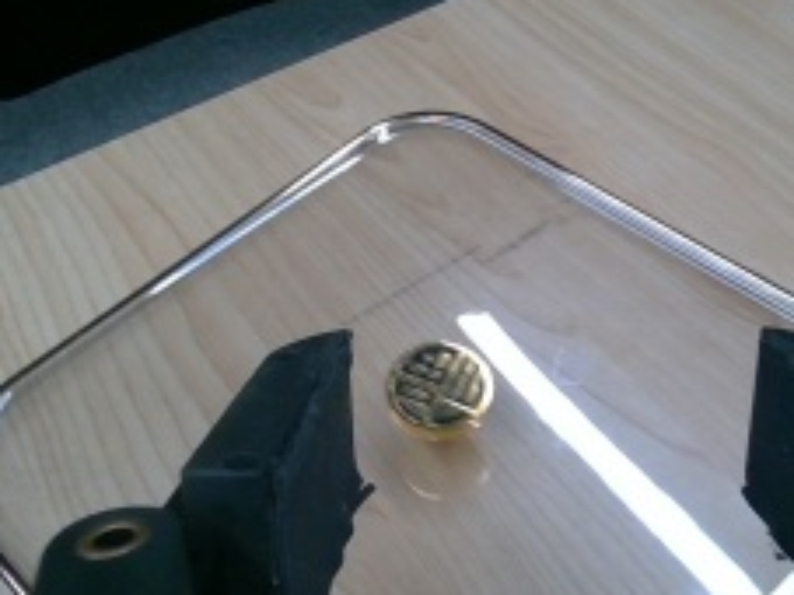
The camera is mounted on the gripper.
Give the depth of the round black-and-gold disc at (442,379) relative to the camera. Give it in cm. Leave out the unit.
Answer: 23.8
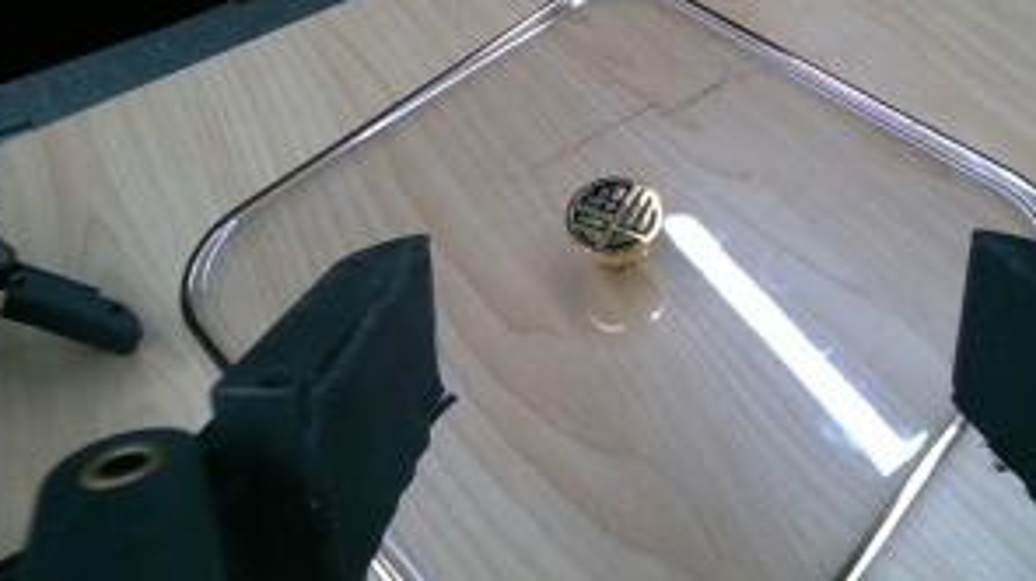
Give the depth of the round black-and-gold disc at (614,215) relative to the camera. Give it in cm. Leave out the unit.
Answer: 25.6
